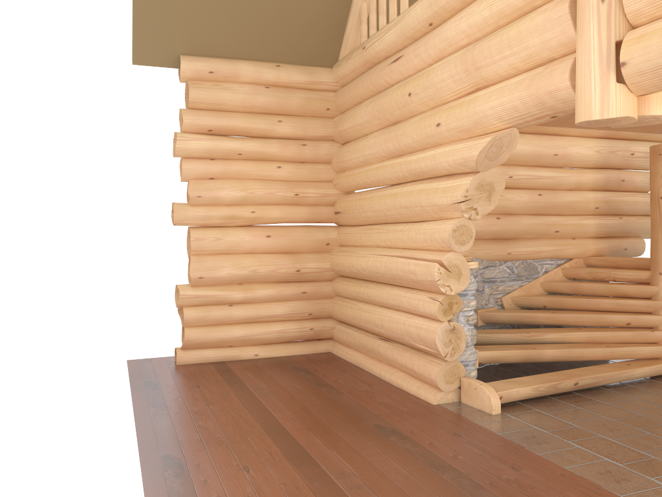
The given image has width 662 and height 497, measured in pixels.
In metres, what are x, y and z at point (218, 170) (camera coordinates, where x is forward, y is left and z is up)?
(8.26, 1.63, 1.12)

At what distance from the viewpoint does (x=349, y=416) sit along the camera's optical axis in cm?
576

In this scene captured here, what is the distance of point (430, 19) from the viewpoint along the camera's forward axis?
20.5ft

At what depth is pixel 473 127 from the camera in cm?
548

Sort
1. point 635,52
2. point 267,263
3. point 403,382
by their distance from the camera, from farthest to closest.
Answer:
point 267,263 → point 403,382 → point 635,52

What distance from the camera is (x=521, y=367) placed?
7.71 meters

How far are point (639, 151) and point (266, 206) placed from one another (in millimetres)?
5626

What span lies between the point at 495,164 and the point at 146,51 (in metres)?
5.14

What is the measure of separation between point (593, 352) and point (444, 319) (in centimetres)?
213

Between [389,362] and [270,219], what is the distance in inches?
113

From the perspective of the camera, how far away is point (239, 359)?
8434mm

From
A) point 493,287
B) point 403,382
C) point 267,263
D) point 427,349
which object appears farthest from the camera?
point 267,263

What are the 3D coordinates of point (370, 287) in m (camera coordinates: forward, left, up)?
(7.70, -0.53, -0.52)

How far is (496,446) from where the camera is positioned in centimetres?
490

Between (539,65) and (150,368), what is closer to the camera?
(539,65)

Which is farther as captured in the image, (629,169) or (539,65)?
(629,169)

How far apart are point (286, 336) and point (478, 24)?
203 inches

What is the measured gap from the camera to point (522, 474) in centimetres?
433

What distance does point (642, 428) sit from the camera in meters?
5.28

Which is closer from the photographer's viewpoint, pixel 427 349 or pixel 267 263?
pixel 427 349

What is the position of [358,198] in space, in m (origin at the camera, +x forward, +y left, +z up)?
(8.07, -0.39, 0.71)

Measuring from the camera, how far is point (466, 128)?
5.57 metres

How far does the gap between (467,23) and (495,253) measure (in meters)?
3.30
